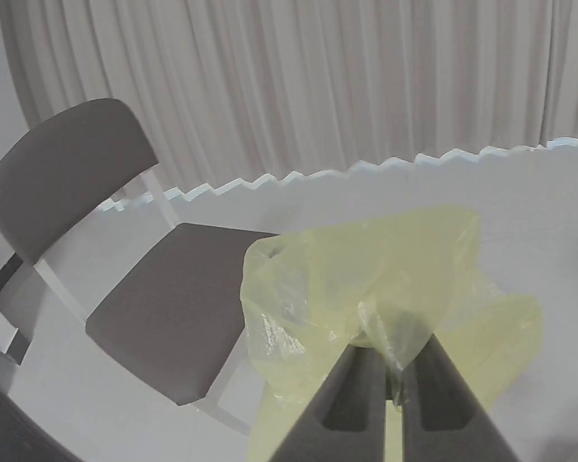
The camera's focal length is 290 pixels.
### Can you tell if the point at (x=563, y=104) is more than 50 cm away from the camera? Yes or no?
Yes

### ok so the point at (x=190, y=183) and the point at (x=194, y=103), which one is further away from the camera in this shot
The point at (x=190, y=183)

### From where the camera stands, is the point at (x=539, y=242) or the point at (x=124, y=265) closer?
The point at (x=539, y=242)

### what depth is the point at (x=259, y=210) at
159 cm

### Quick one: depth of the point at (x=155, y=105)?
160 cm

